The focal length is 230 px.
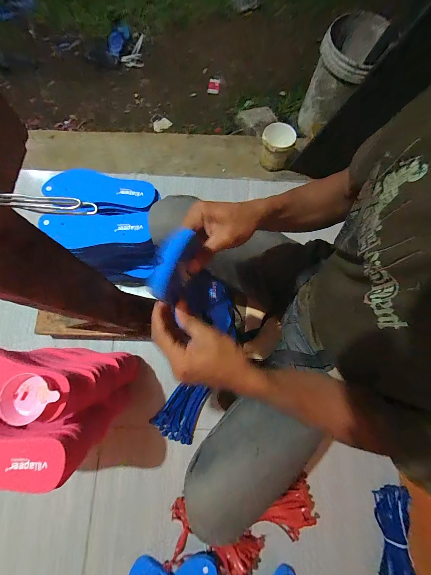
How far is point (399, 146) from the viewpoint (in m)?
0.24

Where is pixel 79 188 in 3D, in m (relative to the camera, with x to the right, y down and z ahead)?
(-0.309, -0.225, 0.526)

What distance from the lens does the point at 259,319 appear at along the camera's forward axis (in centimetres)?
59.0

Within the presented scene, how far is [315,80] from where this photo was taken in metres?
1.00

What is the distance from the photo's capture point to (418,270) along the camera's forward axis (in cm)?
20.2

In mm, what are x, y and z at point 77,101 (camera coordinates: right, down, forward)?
(-834, -1118, 1393)

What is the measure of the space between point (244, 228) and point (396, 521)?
84.0 centimetres

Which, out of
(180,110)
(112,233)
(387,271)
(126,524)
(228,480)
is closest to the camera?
(387,271)

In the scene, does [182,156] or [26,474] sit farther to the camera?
[182,156]

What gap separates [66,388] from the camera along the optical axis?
37.8 centimetres

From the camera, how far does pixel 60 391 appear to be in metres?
0.37

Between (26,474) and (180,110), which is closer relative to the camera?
(26,474)

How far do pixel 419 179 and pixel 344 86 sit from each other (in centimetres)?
108.5

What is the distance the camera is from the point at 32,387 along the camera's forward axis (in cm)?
37.7

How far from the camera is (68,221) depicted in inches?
20.11

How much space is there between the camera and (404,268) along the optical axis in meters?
0.21

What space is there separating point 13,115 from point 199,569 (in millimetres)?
860

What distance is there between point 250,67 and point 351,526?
2022 mm

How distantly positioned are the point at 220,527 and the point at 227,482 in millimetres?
46

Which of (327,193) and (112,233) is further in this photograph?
(112,233)

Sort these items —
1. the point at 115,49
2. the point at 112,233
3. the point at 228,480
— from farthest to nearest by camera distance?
the point at 115,49 > the point at 112,233 > the point at 228,480

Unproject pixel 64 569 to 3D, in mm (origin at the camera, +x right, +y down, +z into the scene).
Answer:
(-362, 677, 555)

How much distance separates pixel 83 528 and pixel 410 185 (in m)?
0.96
